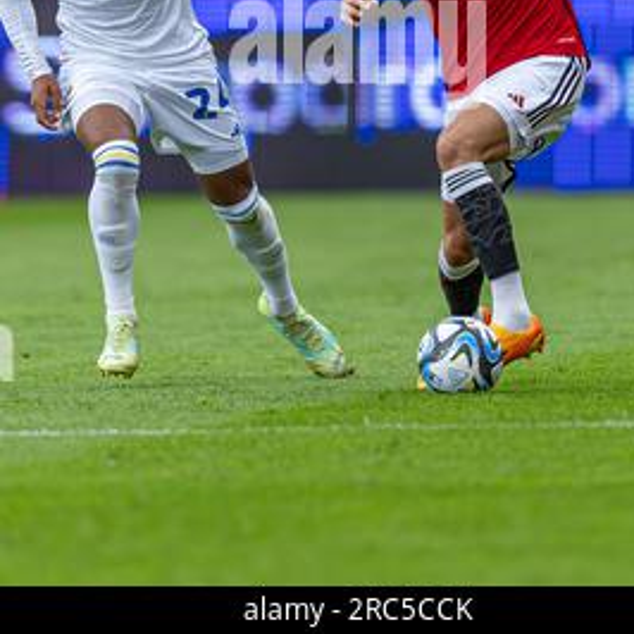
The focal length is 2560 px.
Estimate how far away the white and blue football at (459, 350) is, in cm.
932.0
